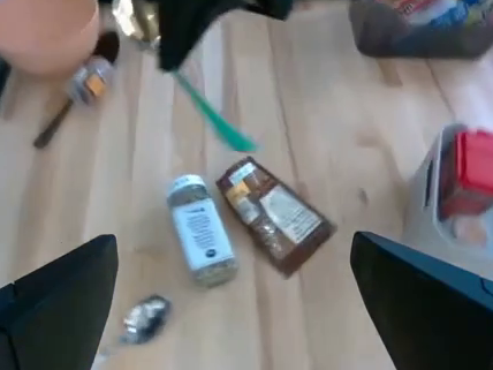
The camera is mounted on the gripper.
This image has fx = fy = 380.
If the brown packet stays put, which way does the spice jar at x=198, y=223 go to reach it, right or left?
right
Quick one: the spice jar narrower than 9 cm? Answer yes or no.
Yes.
